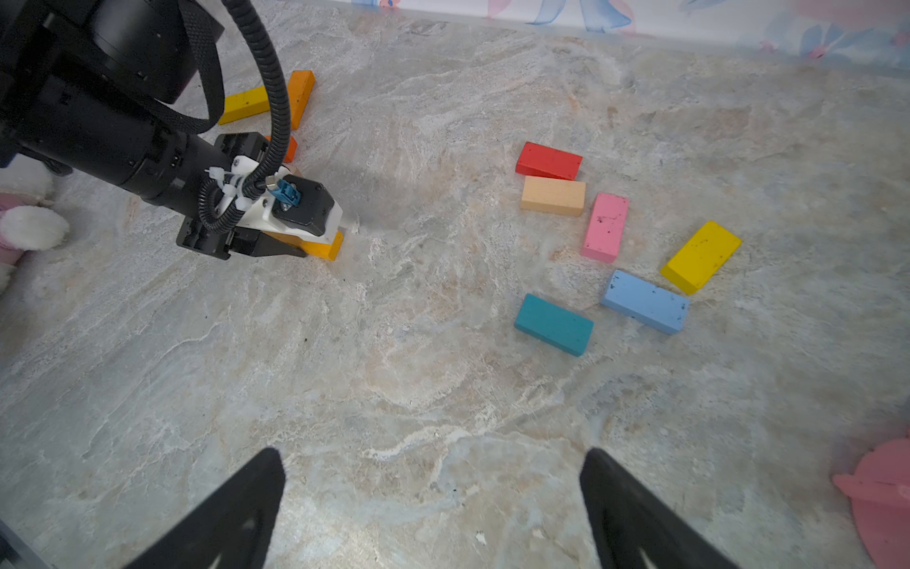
<question>How far forward until the jaws are level with the blue block at pixel (645, 302)? In inches, please.</question>
<answer>6.9</answer>
<question>left/right + up/down from the tool axis to the peach block at pixel (553, 195)
In inches, please. Positive means left and down.</question>
<answer>[-4.6, -0.8]</answer>
<question>How far the fingers are from the teal block at pixel (553, 323)? In inches, please.</question>
<answer>8.3</answer>
<question>What about the short yellow block at pixel (700, 257), within 30 in of the jaw tips?</question>
<answer>yes</answer>
<question>What is the two-direction offset between the gripper axis and the red block at pixel (548, 162)? In inches, please. Positive means left and down.</question>
<answer>[-4.6, -1.8]</answer>
<question>whats the distance gripper tips -> the pink block at pixel (605, 226)
In inches, please.</question>
<answer>11.0</answer>
<question>teleop check: sideways distance from claw to the blue block at pixel (645, 302)? In inches, please. Count left as positive.</question>
<answer>-7.0</answer>
